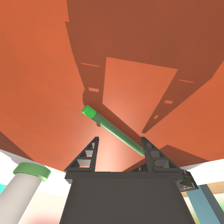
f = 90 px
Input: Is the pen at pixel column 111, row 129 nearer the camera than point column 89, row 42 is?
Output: no
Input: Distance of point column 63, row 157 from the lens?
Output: 19.7 centimetres
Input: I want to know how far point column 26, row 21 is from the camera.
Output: 6.1 centimetres
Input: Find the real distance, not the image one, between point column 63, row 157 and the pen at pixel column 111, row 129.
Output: 16.2 centimetres
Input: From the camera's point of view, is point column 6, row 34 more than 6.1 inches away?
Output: no
